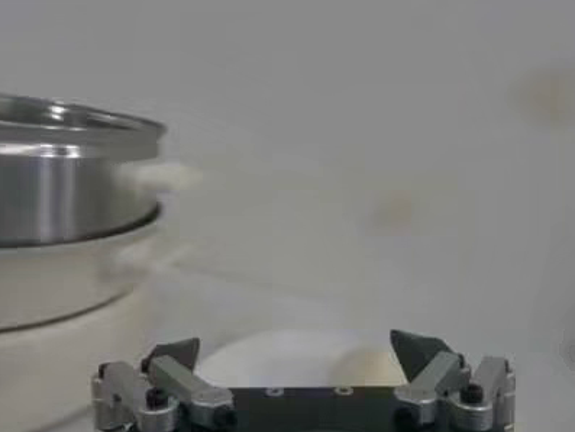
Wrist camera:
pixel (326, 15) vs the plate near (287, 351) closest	The plate near (287, 351)
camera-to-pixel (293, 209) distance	0.653 meters
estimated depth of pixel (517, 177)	0.606 meters
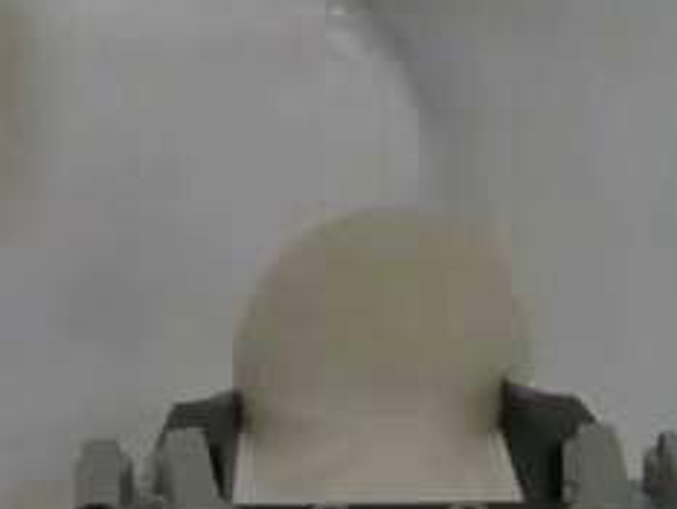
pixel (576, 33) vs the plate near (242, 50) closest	The plate near (242, 50)
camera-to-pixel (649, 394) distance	0.399 meters
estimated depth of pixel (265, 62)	0.310 meters
